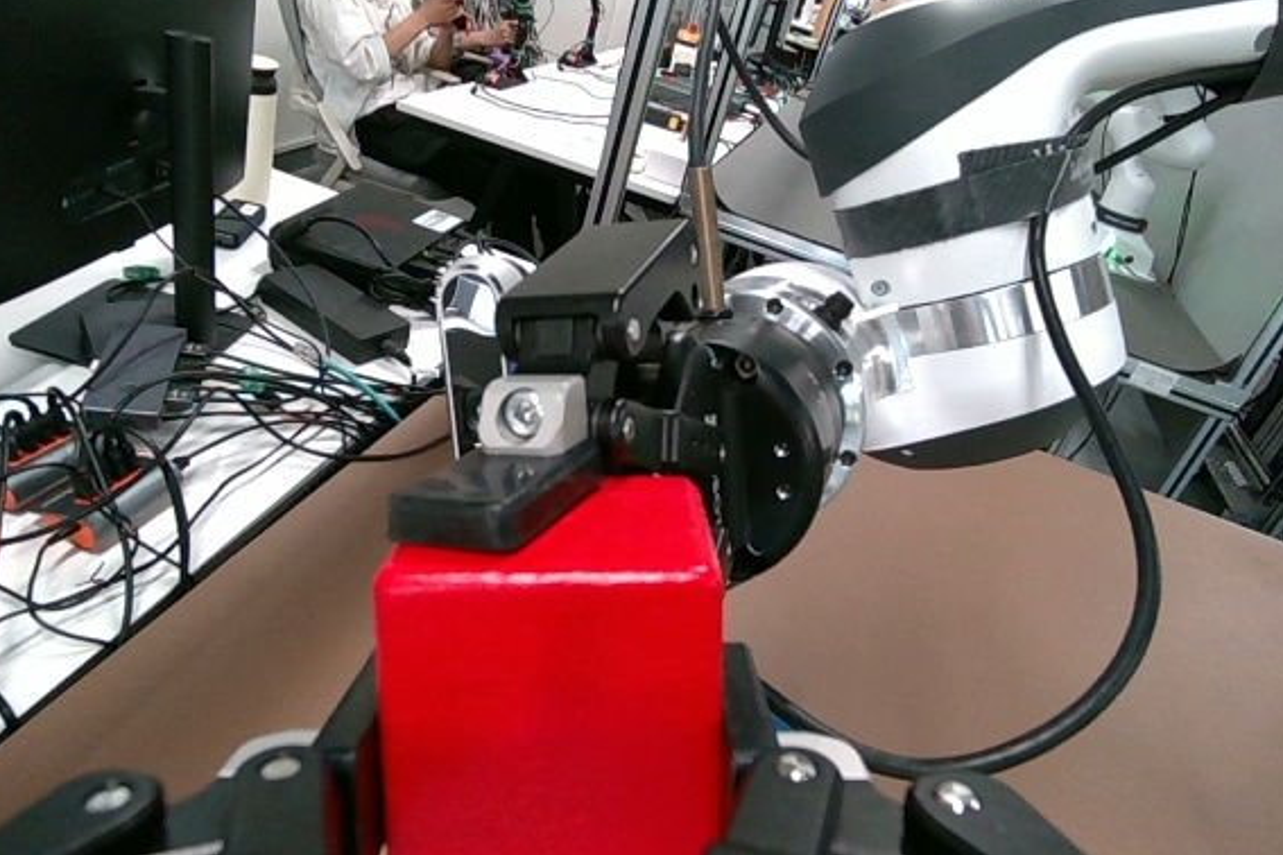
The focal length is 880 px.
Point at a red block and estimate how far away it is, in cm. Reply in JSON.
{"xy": [550, 675], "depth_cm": 12.3}
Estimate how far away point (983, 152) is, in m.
0.293
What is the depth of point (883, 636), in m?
0.843
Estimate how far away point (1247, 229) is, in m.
2.197
